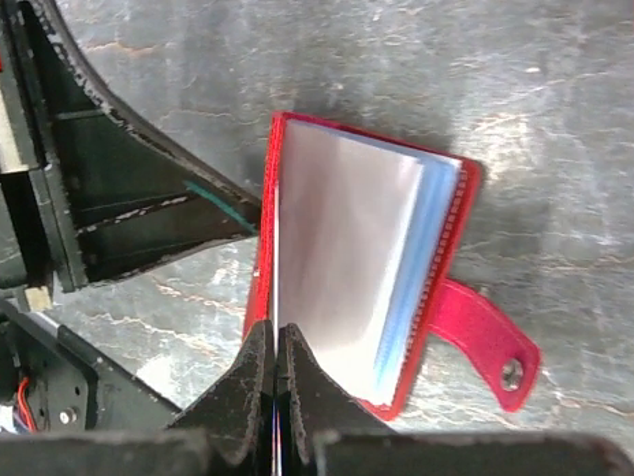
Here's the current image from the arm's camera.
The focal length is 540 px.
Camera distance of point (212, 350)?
From the viewpoint of this photo, point (212, 350) is 26.9 cm away.

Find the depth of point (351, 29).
Point (351, 29) has a depth from the camera of 20.8 cm.

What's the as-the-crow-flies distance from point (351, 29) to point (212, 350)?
The direct distance between point (351, 29) and point (212, 350) works out to 16.3 cm.

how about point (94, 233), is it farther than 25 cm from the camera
no

